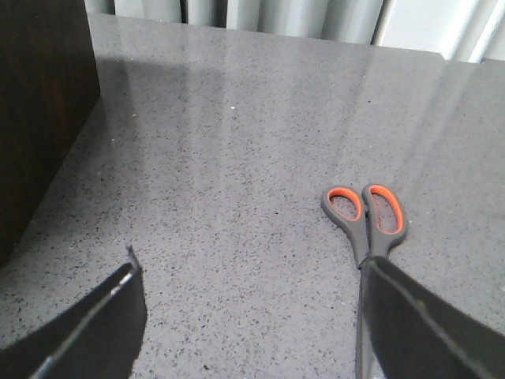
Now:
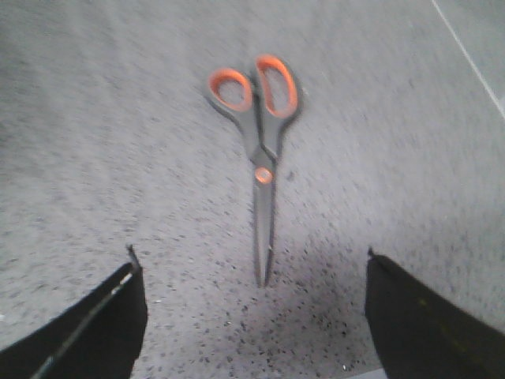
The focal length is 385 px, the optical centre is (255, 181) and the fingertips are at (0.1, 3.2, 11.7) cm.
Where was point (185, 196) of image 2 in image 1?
[296, 282]
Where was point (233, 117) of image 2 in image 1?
[346, 225]
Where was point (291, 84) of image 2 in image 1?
[399, 211]
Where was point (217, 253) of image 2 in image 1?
[320, 342]
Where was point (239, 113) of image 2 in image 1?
[351, 223]
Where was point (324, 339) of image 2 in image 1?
out of view
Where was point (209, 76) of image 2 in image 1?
[327, 189]
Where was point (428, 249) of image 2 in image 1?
out of view
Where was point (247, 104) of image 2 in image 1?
[359, 218]
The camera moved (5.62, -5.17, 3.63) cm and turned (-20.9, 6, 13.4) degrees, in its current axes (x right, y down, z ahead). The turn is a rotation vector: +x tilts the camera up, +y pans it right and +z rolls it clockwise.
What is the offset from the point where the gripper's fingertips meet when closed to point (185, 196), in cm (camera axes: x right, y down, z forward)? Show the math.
In image 1: (296, 282)
Lens distortion: small
Corrected for the turn = (296, 282) rotated by (20.9, -6, -13.4) degrees = (260, 133)
Shift in x = 260 − 185 = 75 px
Pixels from centre = 260 − 255 = 5 px
Depth = (focal length × move right − pixels from centre × move ahead) / shift = (385 × 5.62 − 5 × 3.63) / 75 = (2163.7 − 18.15) / 75 = 2145.55 / 75 = 28.6 cm
Right of the camera = (x − centre x) × depth / focal length = (185 − 255) × 28.6 / 385 = -5.2 cm
Down from the camera = (y − centre y) × depth / focal length = (196 − 181) × 28.6 / 385 = 1.1 cm
Offset = (right, down, depth) − fingertips = (-5.2, 1.1, 28.6) − (0.1, 3.2, 11.7) = (-5.3, -2.1, 16.9) cm
Would the fingertips close on that exact spot? no
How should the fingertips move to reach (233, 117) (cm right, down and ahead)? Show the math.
In image 1: (346, 225)
Lens distortion: small
Corrected for the turn = (346, 225) rotated by (20.9, -6, -13.4) degrees = (298, 66)
Shift in x = 298 − 233 = 65 px
Pixels from centre = 298 − 255 = 43 px
Depth = (focal length × move right − pixels from centre × move ahead) / shift = (385 × 5.62 − 43 × 3.63) / 65 = (2163.7 − 156.09) / 65 = 2007.61 / 65 = 30.9 cm
Right of the camera = (x − centre x) × depth / focal length = (233 − 255) × 30.9 / 385 = -1.8 cm
Down from the camera = (y − centre y) × depth / focal length = (117 − 181) × 30.9 / 385 = -5.1 cm
Offset = (right, down, depth) − fingertips = (-1.8, -5.1, 30.9) − (0.1, 3.2, 11.7) = (-1.9, -8.3, 19.2) cm
Would the fingertips close on that exact spot? no
